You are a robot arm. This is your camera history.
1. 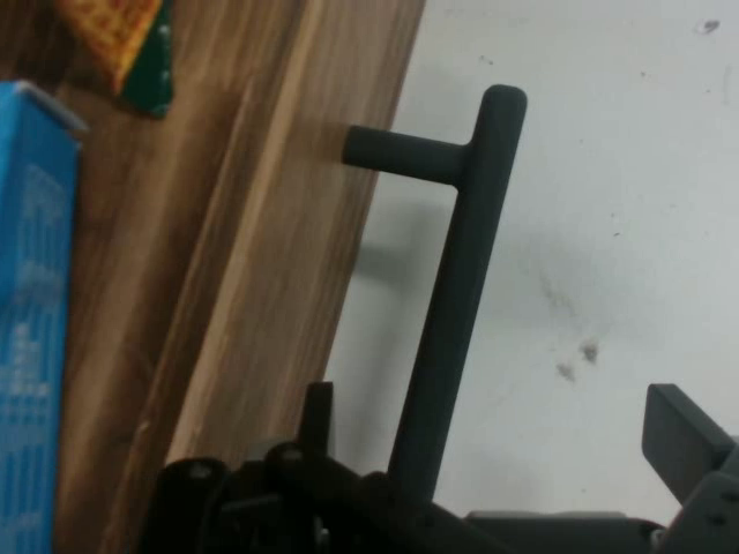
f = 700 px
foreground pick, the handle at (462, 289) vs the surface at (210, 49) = The surface at (210, 49)
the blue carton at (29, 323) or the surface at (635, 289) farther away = The surface at (635, 289)
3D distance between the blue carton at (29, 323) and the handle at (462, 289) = 0.120 m
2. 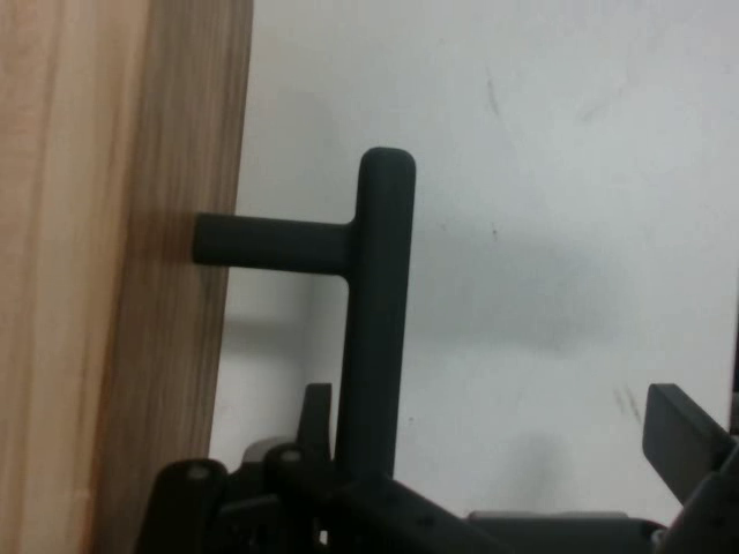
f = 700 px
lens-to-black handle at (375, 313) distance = 0.157 m
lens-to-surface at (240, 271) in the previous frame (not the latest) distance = 0.175 m
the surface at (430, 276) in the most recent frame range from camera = 0.255 m
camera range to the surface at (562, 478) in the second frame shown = 0.249 m
